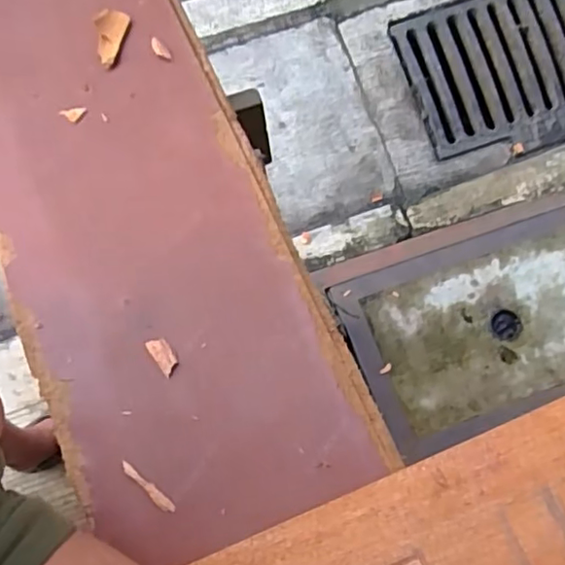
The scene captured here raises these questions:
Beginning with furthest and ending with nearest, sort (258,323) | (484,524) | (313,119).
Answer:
1. (313,119)
2. (258,323)
3. (484,524)

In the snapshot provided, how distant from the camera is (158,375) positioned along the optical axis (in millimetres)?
399

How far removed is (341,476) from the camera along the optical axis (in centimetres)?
36.7

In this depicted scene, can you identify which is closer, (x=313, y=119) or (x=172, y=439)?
(x=172, y=439)

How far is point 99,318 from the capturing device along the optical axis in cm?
41.9

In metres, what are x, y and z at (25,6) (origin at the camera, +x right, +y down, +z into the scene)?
(-0.209, -0.224, 0.534)

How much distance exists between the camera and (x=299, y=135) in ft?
4.866

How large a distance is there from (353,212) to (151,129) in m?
1.031

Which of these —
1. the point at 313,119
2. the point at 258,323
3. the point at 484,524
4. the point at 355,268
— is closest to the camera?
the point at 484,524

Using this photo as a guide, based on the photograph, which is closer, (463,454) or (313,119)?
(463,454)

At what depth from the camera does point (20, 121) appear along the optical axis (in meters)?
0.487

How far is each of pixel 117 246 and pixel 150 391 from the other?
11.2cm

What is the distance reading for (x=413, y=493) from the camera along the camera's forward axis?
331 millimetres

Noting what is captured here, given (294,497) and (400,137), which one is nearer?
(294,497)

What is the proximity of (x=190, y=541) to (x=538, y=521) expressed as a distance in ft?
0.691

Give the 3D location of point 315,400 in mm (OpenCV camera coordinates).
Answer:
(22, 79, 388)

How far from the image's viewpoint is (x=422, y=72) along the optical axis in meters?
1.508

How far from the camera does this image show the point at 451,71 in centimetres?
152.7

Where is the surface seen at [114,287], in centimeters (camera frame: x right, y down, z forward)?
(-11.7, 0.5, 42.8)

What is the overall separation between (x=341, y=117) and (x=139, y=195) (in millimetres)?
1123

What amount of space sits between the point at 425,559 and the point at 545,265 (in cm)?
115.0

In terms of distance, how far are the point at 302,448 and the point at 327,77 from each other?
4.193 ft

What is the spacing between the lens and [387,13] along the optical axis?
1512 mm
